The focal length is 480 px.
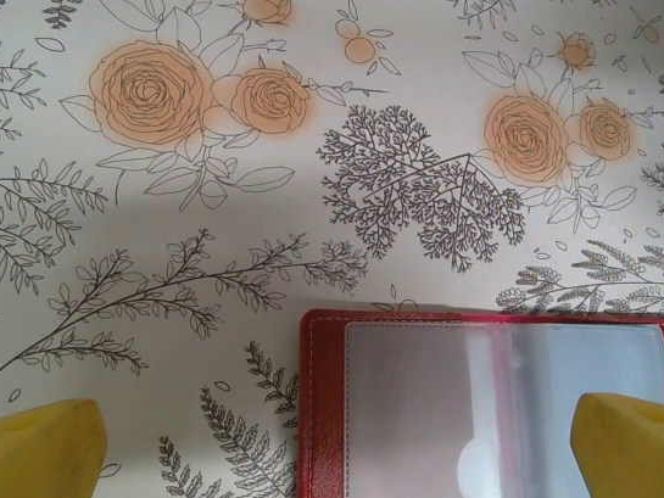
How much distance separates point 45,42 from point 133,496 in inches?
5.82

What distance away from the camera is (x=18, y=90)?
151 mm

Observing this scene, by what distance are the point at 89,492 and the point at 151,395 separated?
54 millimetres

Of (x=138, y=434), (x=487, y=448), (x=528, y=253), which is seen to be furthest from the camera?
(x=528, y=253)

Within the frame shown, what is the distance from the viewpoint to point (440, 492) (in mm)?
159

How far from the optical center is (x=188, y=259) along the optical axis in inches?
6.06

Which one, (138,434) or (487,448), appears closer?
(138,434)

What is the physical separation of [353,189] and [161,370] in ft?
0.29

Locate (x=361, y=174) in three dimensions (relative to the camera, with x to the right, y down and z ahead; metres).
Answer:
(0.011, -0.027, 0.175)

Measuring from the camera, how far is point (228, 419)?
147mm

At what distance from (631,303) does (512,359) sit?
0.07 meters

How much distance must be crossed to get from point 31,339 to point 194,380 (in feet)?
0.16

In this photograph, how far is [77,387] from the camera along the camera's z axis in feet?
0.46

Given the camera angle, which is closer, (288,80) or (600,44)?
(288,80)

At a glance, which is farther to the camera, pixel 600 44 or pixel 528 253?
pixel 600 44

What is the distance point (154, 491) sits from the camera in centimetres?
13.8

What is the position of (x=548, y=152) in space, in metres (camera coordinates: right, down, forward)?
(0.091, -0.040, 0.198)

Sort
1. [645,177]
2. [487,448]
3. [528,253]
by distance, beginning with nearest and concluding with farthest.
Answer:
[487,448] → [528,253] → [645,177]

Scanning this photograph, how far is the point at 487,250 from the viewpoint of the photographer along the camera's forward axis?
0.18m

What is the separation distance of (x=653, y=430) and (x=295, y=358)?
104 millimetres

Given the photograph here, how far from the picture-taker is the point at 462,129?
0.19 meters

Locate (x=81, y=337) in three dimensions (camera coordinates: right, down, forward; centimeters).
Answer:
(-7.5, 2.7, 14.2)

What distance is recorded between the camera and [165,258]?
0.499 feet
